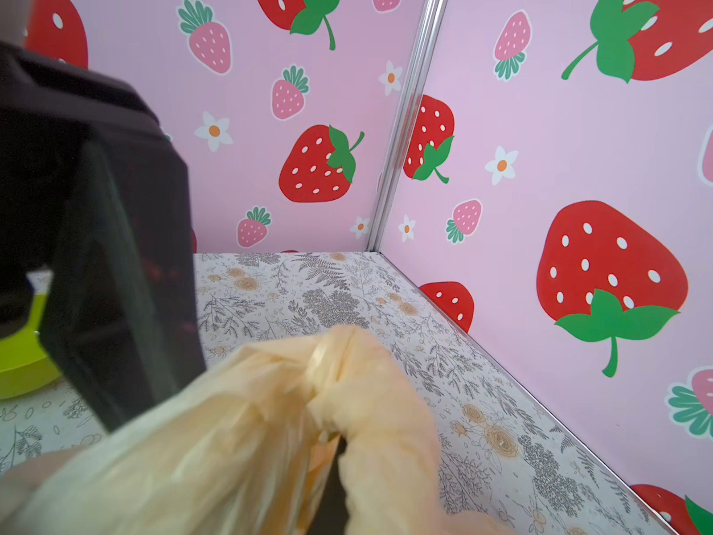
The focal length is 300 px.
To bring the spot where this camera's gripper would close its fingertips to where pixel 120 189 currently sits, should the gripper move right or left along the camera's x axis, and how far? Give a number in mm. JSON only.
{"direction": "left", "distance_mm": 51}

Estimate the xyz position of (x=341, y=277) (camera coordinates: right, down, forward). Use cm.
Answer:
(-3.1, 1.8, 63.6)

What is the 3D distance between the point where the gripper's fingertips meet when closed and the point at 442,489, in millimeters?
284

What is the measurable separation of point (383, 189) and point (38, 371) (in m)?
0.677

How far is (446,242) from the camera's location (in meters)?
0.642

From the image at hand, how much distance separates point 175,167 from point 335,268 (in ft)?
1.939

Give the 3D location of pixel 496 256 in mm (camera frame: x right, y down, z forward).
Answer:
(258, -19, 544)

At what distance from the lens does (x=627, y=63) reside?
0.374 m

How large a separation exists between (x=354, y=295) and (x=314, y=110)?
0.373 meters

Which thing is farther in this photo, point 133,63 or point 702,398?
point 133,63

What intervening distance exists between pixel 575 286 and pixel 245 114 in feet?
2.067

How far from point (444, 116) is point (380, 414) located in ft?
2.254

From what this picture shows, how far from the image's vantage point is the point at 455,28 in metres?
0.603

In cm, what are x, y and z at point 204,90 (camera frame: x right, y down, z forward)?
(-26.7, -29.2, 52.7)

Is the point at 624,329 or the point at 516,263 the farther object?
the point at 516,263

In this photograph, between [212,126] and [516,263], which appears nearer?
[516,263]

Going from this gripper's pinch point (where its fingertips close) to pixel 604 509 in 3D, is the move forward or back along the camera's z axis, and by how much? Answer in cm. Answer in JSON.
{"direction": "forward", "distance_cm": 23.4}

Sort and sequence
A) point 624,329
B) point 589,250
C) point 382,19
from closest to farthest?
1. point 624,329
2. point 589,250
3. point 382,19

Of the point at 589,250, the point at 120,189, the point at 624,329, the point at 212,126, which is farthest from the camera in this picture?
the point at 212,126

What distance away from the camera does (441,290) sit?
0.656 m

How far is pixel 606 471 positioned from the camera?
37.3cm

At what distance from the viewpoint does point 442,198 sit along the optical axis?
64.8 cm

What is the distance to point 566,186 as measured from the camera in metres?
0.442

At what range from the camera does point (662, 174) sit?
1.153ft

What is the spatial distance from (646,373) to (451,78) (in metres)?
0.580

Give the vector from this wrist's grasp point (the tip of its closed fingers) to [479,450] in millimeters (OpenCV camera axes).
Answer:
(146, 156, 263)

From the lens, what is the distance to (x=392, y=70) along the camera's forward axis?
66.3 centimetres
